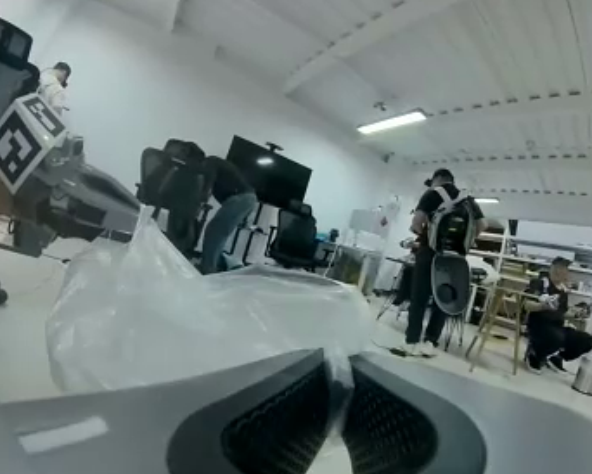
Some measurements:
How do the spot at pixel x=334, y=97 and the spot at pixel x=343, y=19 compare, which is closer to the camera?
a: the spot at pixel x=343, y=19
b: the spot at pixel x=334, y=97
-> a
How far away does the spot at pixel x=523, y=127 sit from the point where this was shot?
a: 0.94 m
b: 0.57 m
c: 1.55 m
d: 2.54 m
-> d
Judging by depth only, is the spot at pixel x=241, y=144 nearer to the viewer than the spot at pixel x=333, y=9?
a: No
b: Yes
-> a
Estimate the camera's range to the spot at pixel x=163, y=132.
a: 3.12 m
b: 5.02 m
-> a
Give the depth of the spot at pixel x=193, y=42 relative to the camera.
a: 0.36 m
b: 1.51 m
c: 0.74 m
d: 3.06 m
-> d
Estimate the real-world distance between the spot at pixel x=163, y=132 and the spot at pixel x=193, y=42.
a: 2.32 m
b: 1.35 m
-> b
